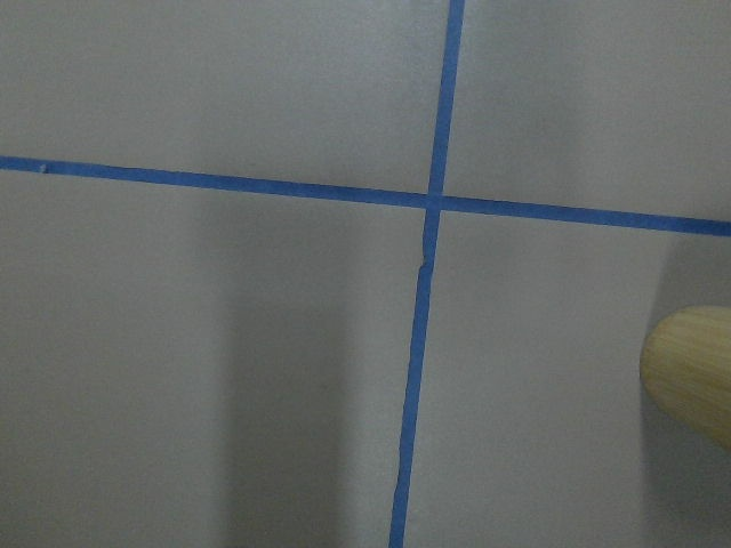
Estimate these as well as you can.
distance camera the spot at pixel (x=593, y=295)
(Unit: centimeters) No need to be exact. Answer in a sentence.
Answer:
The z-distance from the camera to the spot at pixel (x=593, y=295) is 36 centimeters.
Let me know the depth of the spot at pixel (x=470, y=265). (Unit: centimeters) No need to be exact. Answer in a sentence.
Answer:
The spot at pixel (x=470, y=265) appears at a camera distance of 36 centimeters.
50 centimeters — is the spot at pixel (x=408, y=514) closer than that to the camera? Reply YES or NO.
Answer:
YES
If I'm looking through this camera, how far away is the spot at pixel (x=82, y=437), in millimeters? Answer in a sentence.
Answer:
In camera coordinates, the spot at pixel (x=82, y=437) has a depth of 393 millimeters.
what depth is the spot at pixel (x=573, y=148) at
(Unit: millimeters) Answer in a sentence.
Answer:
The spot at pixel (x=573, y=148) lies at roughly 355 millimeters from the camera.
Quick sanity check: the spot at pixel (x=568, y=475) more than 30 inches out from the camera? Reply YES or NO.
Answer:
NO
